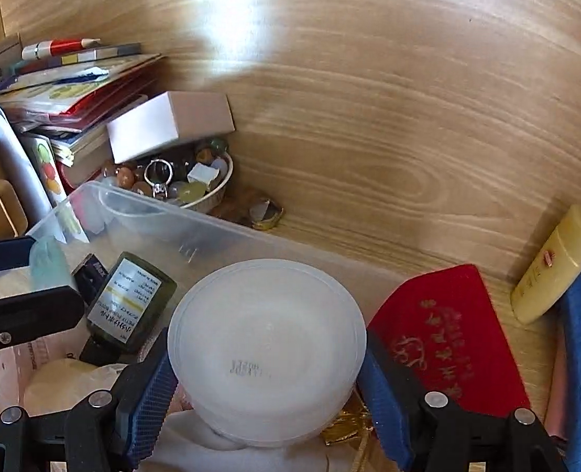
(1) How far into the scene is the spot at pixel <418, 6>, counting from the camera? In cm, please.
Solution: 15.5
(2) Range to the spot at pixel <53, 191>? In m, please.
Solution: 0.214
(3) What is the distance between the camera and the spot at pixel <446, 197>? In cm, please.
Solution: 23.4
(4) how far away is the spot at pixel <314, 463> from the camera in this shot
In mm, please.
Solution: 91
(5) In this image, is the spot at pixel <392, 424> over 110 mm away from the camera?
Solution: No
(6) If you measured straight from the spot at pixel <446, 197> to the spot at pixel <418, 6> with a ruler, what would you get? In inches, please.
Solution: 5.7
